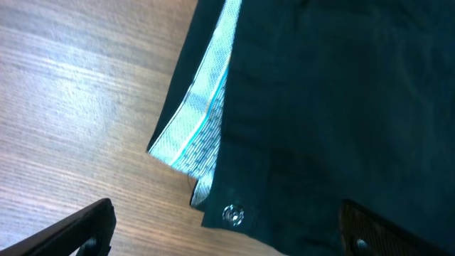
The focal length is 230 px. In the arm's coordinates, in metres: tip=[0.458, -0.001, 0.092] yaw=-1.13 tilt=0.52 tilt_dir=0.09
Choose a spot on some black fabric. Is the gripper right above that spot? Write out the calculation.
Black fabric: at (338, 128)
Spot straight below the gripper: (204, 171)
Gap right in the picture ≈ 0.124 m
Gap up in the picture ≈ 0.038 m
Picture right, in the arm's axes = (cos(yaw), sin(yaw)) = (cos(-1.13), sin(-1.13)) = (0.427, -0.904)
Picture up, in the arm's axes = (-sin(yaw), cos(yaw)) = (0.904, 0.427)
Move = gap right × picture right + gap up × picture up = 0.124 × (0.427, -0.904) + 0.038 × (0.904, 0.427) = (0.087, -0.096) m
New position = tip + move = (0.458, -0.001) + (0.087, -0.096) = (0.545, -0.097) m
Distance to move = √(0.087² + (-0.096)²) = 0.130 m
Lined up (within 0.02 m)? 0.130 ≥ 0.02, so no
